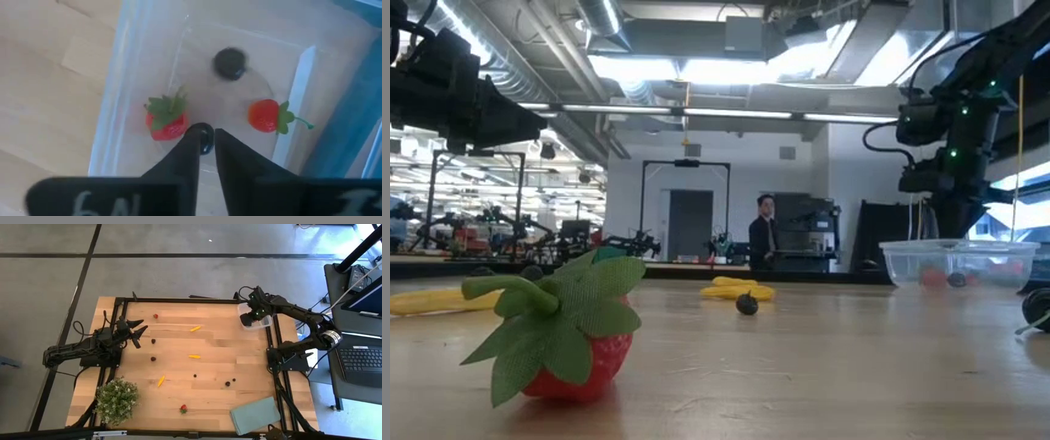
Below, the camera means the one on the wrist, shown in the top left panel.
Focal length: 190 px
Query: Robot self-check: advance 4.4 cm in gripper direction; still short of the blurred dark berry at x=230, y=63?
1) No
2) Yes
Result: 2) Yes
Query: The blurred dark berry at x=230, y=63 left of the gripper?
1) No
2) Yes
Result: 1) No
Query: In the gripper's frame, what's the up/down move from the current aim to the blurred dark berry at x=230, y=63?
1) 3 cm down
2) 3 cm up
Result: 2) 3 cm up
